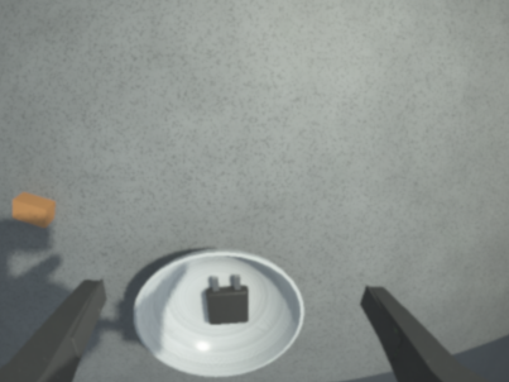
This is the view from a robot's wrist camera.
Tell me the distance from the viewpoint to the bowl at (185, 316). Report lengths in mm. roughly 342 mm
Tell me the distance from the viewpoint to the block at (33, 209). Report lengths in mm. roughly 266 mm
Tell me the distance from the viewpoint to the plug at (227, 302). Report lengths in mm. roughly 316 mm
Tell me the distance from the viewpoint to the surface at (192, 22). Report lengths in mm. roughly 226 mm
Tell me the distance from the viewpoint to the surface at (234, 18). Report lengths in mm. roughly 225 mm
